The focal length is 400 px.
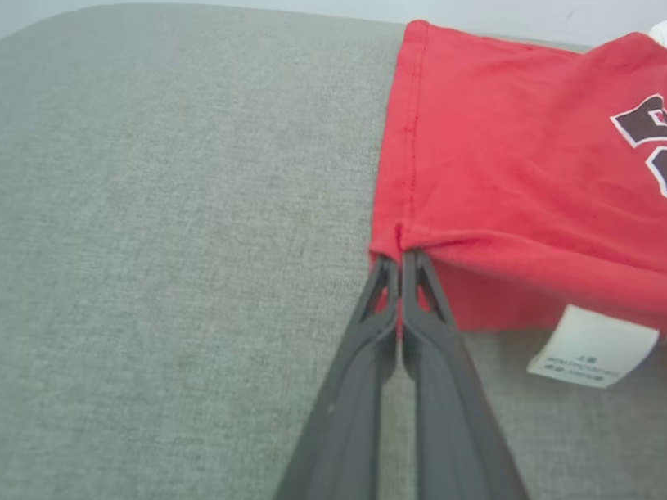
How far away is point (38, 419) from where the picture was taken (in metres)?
0.138

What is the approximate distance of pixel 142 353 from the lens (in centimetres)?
14.9

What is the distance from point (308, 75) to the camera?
27.0 cm

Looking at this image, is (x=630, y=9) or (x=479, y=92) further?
(x=630, y=9)

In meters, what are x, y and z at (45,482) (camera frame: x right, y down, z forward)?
(-0.086, 0.070, 0.127)

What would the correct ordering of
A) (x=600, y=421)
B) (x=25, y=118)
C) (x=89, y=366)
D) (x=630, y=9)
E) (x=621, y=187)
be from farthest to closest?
(x=630, y=9) > (x=25, y=118) > (x=621, y=187) > (x=89, y=366) > (x=600, y=421)

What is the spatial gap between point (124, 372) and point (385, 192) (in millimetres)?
123

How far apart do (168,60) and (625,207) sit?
0.303 m

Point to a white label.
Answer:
(592,349)

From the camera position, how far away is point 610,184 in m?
0.187

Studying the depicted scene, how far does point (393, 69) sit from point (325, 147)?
11.2cm

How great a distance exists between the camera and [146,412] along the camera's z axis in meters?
0.137

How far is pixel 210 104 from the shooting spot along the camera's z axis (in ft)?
0.801

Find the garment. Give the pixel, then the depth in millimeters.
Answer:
(609, 186), 186 millimeters

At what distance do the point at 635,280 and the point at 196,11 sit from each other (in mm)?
404

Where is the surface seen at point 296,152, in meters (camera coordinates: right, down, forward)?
(-0.018, -0.051, 0.211)

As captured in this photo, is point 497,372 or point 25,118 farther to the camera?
point 25,118

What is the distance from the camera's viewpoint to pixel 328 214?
18.3 cm

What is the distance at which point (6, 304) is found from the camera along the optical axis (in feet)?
0.536
